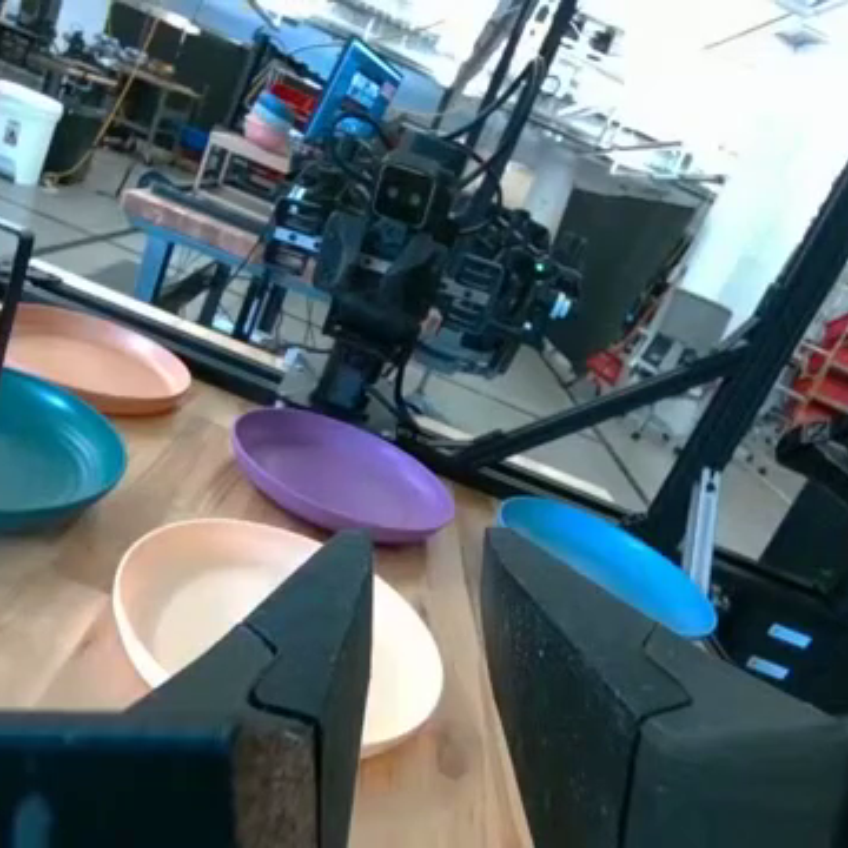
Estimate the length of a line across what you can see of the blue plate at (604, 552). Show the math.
Actual size: about 19.6 cm
Edge pixels: (515, 497), (714, 622)
Size in pixels = sqrt((714 - 515)^2 + (622 - 497)^2) = 235 px
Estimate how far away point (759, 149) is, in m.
4.146
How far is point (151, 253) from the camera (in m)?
1.880
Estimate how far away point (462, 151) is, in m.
0.655
